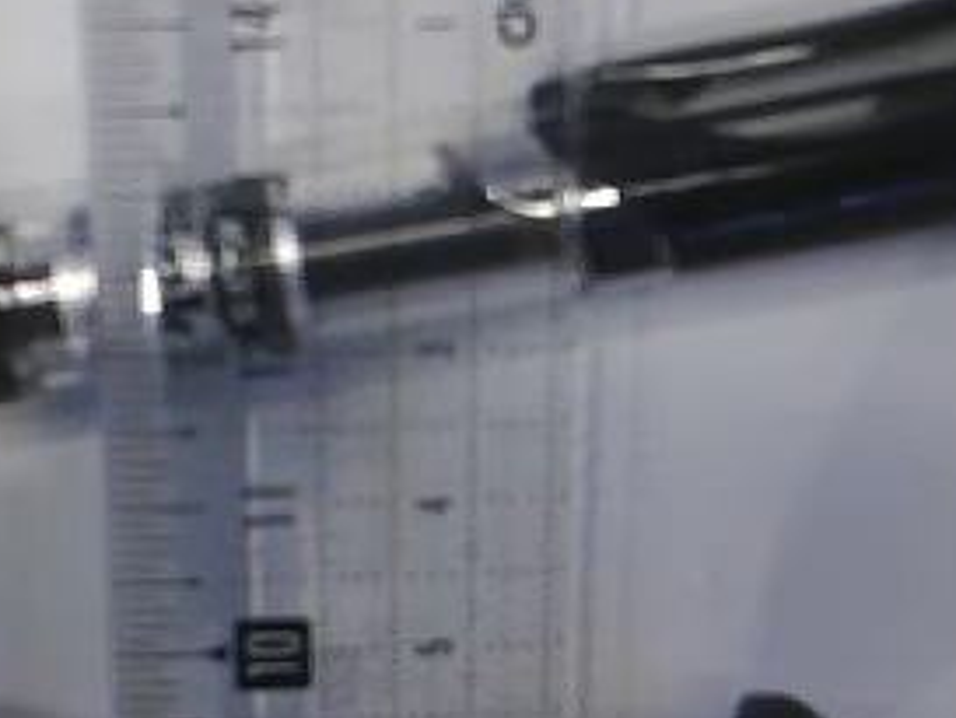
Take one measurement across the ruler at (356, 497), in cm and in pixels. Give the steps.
Actual size ≈ 3.3 cm
Endpoints: (110, 497), (583, 497)
Size in pixels = 583 - 110 = 473 px
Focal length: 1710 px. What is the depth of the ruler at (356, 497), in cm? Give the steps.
Depth = focal length × actual size / size in pixels = 1710 × 3.3 / 473 = 11.9 cm
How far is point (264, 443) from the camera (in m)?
0.113
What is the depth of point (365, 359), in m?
0.114
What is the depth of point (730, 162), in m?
0.108
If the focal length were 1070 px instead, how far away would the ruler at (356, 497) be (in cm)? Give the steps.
Depth = focal length × actual size / size in pixels = 1070 × 3.3 / 473 = 7.5 cm
